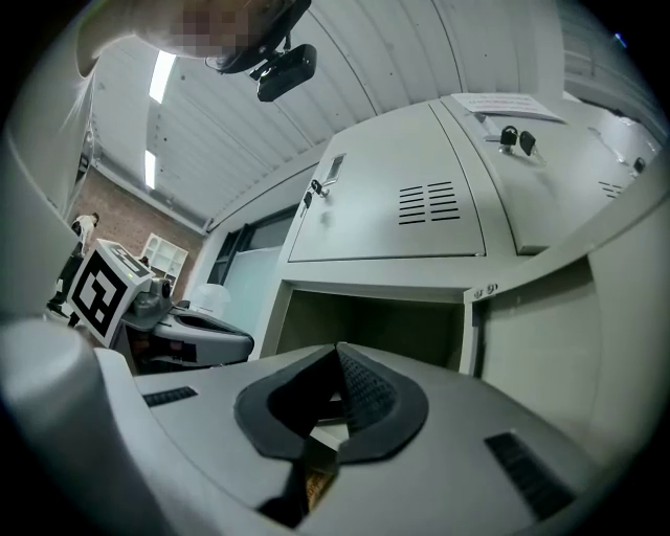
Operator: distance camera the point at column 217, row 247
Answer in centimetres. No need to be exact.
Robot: 297
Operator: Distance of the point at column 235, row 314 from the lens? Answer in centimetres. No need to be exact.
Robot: 177
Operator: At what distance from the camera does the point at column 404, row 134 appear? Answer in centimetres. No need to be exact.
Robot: 23
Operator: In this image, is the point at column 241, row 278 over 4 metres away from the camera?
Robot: No.
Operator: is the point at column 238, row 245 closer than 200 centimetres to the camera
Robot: No.
